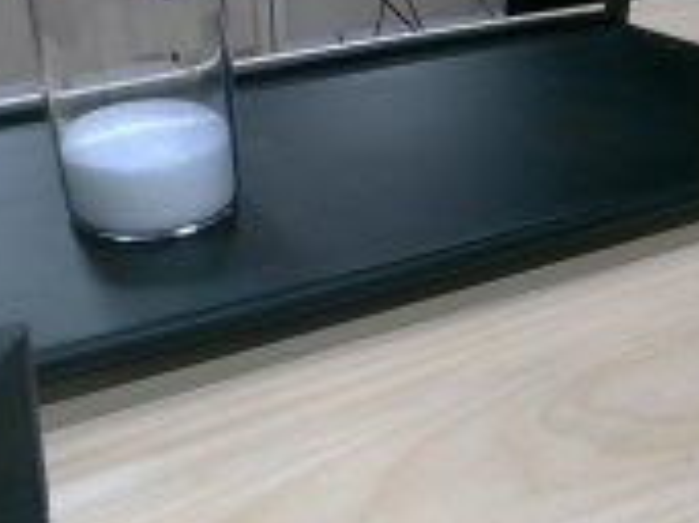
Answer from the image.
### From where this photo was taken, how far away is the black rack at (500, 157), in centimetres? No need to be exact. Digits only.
33

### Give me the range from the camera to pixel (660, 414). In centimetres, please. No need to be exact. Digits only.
21

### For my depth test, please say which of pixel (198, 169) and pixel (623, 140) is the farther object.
pixel (623, 140)

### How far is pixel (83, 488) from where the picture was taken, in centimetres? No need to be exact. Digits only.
19

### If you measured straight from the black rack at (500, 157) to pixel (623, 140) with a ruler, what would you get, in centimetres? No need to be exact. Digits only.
5

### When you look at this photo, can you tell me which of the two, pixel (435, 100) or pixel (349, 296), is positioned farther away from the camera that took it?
pixel (435, 100)

